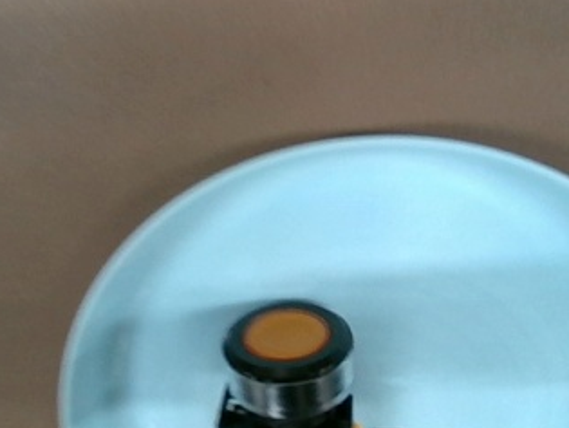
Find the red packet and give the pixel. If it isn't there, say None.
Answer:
None
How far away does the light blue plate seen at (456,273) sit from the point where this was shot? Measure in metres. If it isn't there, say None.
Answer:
Looking through the camera, the light blue plate seen at (456,273) is about 0.196 m away.
